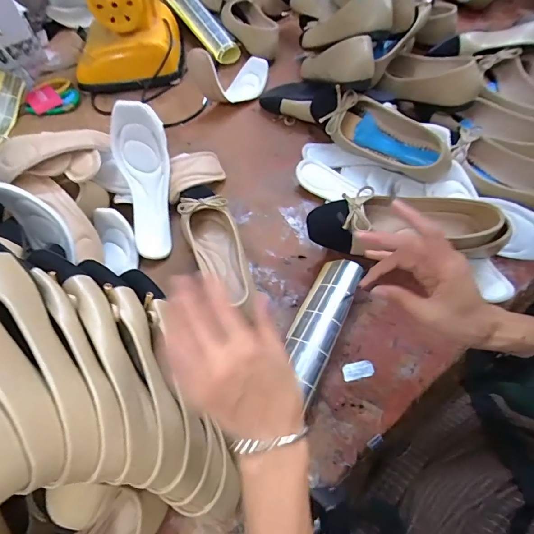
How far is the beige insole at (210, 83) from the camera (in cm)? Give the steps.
Endpoints: (186, 64), (268, 77)
Actual size ≈ 15.3 cm
Size in the image = sqrt((268 - 186)^2 + (77 - 64)^2) = 83 px
Focal length ≈ 350 px
Depth = focal length * actual size / size in the image = 350 * 15.3 / 83 = 64.5 cm
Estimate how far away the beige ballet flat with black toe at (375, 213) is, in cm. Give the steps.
Endpoints: (305, 221), (509, 225)
Actual size ≈ 26.5 cm
Size in the image = sqrt((509 - 305)^2 + (225 - 221)^2) = 204 px
Depth = focal length * actual size / size in the image = 350 * 26.5 / 204 = 45.5 cm
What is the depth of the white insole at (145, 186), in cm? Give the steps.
Endpoints: (132, 100), (155, 260)
Actual size ≈ 24.4 cm
Size in the image = sqrt((155 - 132)^2 + (260 - 100)^2) = 162 px
Depth = focal length * actual size / size in the image = 350 * 24.4 / 162 = 52.7 cm
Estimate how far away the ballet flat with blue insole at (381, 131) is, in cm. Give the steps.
Endpoints: (333, 111), (450, 168)
Actual size ≈ 20.6 cm
Size in the image = sqrt((450 - 333)^2 + (168 - 111)^2) = 130 px
Depth = focal length * actual size / size in the image = 350 * 20.6 / 130 = 55.5 cm
